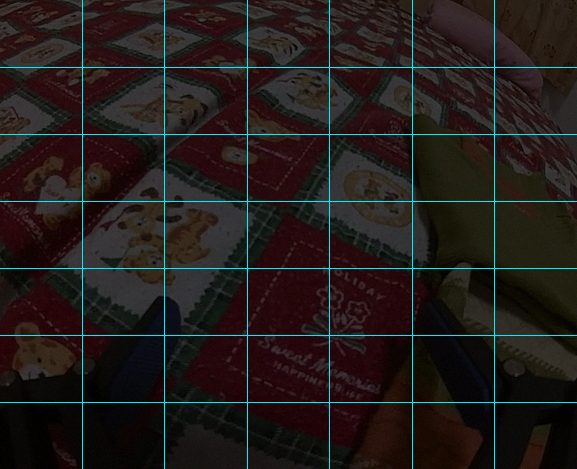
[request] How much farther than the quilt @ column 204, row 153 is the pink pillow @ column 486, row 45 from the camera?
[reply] About 647 millimetres.
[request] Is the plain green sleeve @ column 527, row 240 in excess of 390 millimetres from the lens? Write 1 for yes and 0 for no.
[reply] 0
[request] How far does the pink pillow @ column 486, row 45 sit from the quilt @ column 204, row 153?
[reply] About 1190 millimetres.
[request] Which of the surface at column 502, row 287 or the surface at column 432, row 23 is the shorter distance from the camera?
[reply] The surface at column 502, row 287.
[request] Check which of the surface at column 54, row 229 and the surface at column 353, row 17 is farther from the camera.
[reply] The surface at column 353, row 17.
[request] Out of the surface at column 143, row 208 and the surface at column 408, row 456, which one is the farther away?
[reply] The surface at column 143, row 208.
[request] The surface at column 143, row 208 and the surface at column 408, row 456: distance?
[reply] About 156 millimetres.
